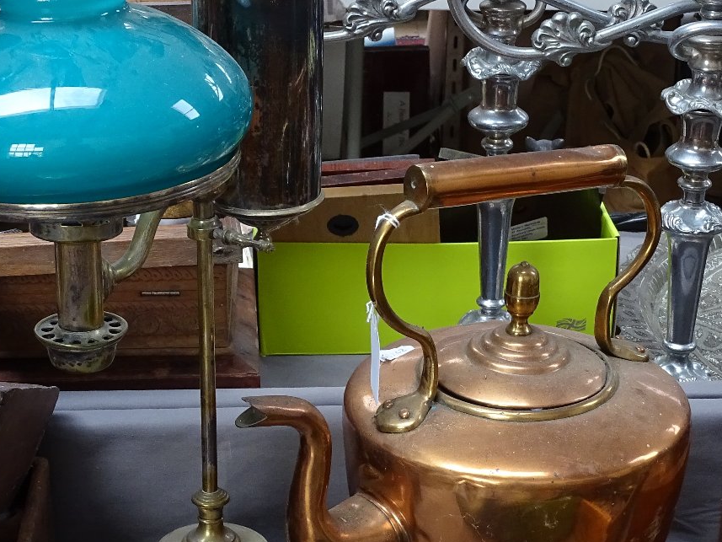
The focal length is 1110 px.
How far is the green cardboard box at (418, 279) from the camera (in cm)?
118.4
